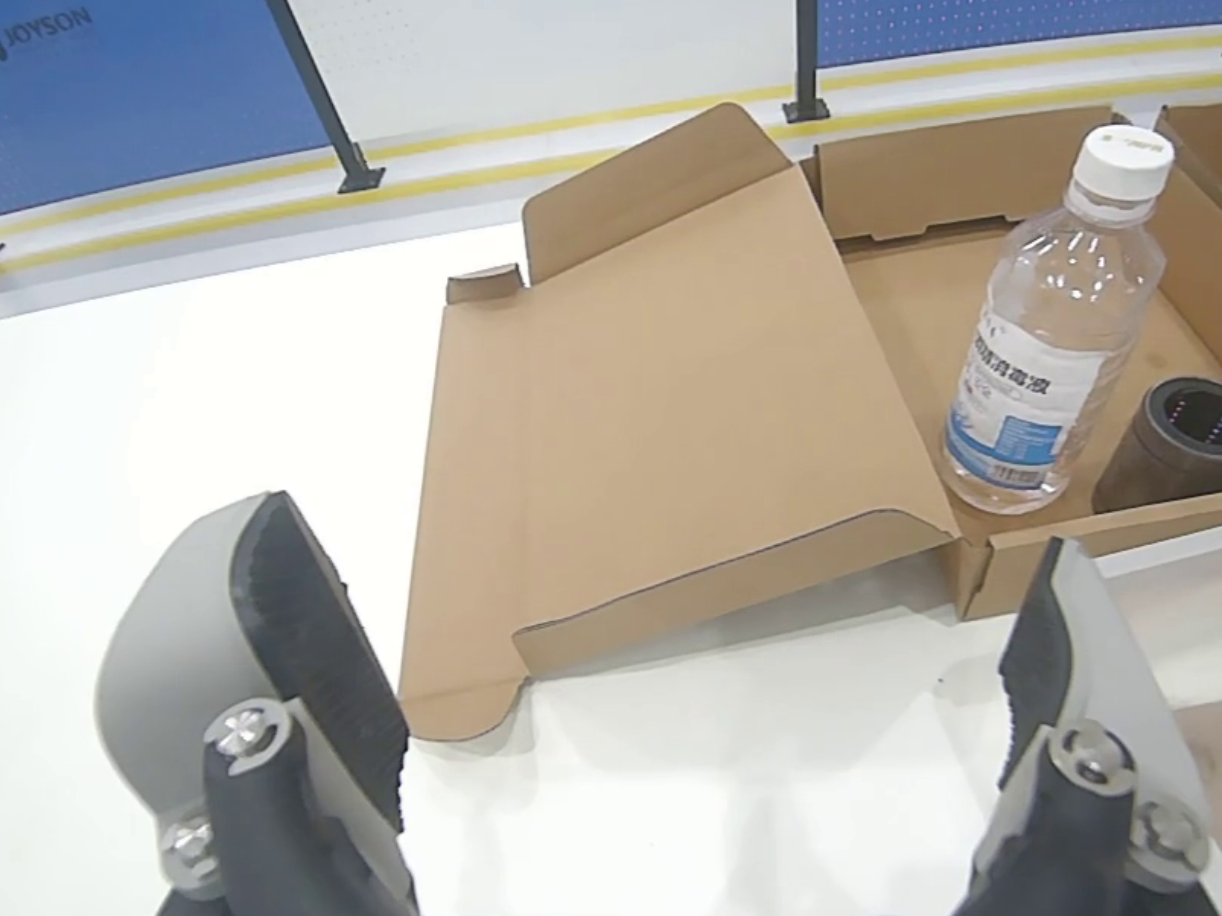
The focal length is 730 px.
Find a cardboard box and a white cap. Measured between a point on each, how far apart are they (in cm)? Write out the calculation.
Cardboard box: pixel (708, 402), depth ≈ 39.1 cm
White cap: pixel (1126, 162), depth ≈ 24.2 cm
Offset in the image plane ≈ 14.9 cm
Depth offset = 39.1 − 24.2 = 14.9 cm
Distance = √(offset in the image plane² + depth offset²) = √(14.9² + 14.9²) = 21.1 cm
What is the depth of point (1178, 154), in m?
0.440
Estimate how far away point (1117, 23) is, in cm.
215.0
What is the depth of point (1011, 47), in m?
2.205
